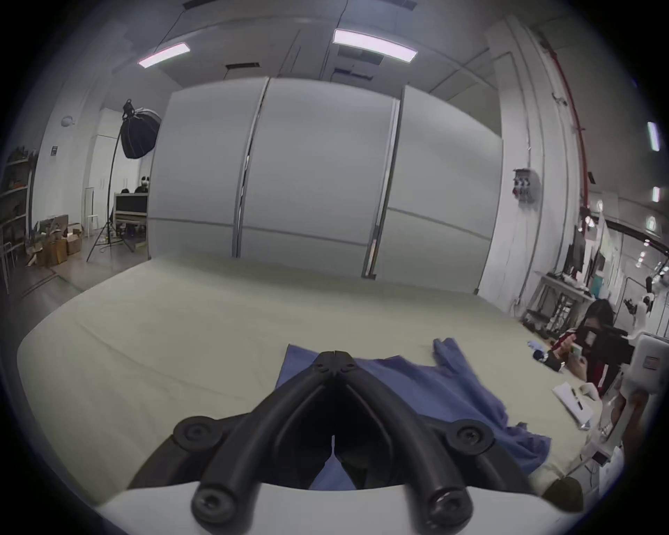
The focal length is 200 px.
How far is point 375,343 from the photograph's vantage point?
0.532 m

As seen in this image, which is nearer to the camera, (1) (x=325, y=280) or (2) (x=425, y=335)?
(2) (x=425, y=335)

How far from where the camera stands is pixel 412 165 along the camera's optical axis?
129.4 centimetres

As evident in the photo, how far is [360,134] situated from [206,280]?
4.395 ft

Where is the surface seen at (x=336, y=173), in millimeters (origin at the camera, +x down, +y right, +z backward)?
(-667, 15, -1290)

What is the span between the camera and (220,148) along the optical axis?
44.65 inches

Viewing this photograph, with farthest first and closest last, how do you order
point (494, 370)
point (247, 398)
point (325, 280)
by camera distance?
point (325, 280) → point (494, 370) → point (247, 398)

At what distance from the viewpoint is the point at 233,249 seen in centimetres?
137.1

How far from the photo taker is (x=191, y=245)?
4.334 ft

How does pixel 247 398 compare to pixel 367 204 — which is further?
pixel 367 204

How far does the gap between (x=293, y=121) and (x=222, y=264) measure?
109.5 centimetres

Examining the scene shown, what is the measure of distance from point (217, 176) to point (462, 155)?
1977 millimetres

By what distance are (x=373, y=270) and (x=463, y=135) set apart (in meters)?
1.473

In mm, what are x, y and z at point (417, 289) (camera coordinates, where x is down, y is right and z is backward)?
(122, 473, -1062)

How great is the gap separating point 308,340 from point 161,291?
0.541 m

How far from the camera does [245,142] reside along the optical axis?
1.147m

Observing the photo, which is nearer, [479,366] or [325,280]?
[479,366]

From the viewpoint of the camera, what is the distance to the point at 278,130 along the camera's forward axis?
115.5cm

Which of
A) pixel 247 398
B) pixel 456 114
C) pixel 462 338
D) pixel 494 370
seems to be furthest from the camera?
pixel 456 114

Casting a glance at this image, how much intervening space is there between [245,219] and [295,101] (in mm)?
969

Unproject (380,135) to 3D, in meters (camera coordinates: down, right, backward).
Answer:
(-0.980, 0.339, -1.223)

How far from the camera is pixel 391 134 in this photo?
1227 mm

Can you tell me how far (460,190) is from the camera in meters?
1.375
